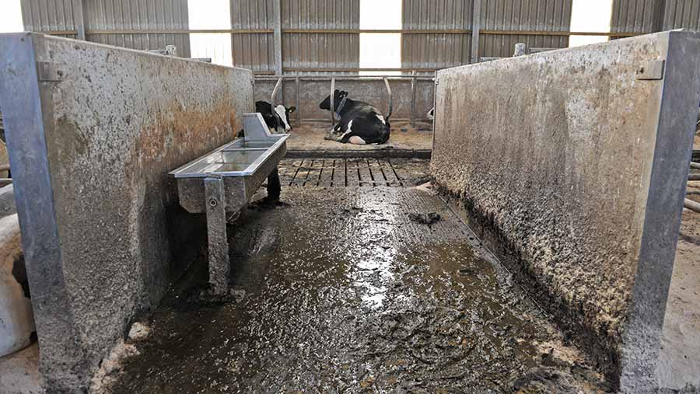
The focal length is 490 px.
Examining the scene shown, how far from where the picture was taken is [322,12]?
40.1 ft

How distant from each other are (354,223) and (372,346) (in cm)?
196

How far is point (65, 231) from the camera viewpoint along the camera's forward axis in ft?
5.72

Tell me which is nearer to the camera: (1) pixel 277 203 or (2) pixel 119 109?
(2) pixel 119 109

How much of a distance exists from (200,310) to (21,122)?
1264 millimetres

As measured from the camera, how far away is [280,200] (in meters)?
4.83

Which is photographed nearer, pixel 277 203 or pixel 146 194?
pixel 146 194

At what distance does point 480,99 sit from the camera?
3.72 metres

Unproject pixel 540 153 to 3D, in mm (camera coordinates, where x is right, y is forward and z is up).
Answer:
(1021, 2621, 234)

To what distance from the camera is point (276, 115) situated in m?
9.67

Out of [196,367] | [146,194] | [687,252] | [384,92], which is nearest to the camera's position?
[196,367]

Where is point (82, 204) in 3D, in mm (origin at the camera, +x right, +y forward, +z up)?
(-1010, 1845, -29)

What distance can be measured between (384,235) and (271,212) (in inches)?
48.2

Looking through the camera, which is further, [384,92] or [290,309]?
[384,92]

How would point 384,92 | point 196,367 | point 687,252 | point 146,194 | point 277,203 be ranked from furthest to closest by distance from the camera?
1. point 384,92
2. point 277,203
3. point 687,252
4. point 146,194
5. point 196,367

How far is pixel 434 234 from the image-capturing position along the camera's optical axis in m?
3.82

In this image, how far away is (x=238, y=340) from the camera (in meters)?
2.22

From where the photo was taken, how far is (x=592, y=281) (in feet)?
6.72

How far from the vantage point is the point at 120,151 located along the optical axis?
2.18m

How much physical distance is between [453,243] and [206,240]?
1.80 metres

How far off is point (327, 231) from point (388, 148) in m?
4.65

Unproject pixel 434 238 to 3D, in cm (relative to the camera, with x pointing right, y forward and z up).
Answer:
(64, 372, -31)

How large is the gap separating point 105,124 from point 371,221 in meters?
2.46
